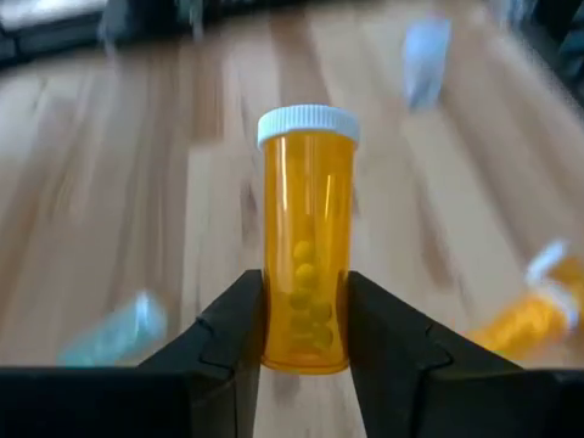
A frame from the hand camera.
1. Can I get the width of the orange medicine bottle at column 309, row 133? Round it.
2 cm
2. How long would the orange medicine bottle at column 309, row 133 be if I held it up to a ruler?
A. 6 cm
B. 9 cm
A
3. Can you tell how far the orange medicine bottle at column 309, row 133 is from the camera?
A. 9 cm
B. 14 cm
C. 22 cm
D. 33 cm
A
